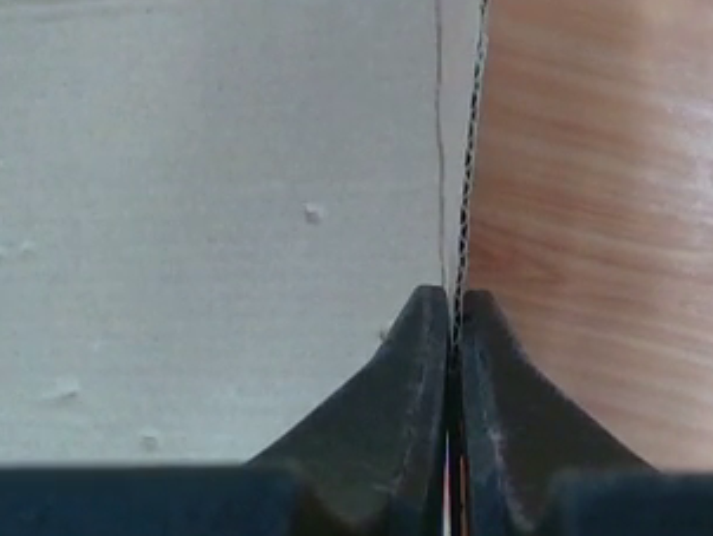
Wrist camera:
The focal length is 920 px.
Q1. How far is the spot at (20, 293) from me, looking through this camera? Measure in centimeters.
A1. 21.8 centimeters

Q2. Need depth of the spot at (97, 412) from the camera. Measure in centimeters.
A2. 22.6 centimeters

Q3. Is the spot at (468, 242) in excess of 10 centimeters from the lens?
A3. yep

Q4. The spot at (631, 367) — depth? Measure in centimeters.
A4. 19.5 centimeters

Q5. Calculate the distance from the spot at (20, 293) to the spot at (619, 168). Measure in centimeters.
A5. 13.6 centimeters

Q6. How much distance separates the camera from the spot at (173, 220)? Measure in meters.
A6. 0.203 meters

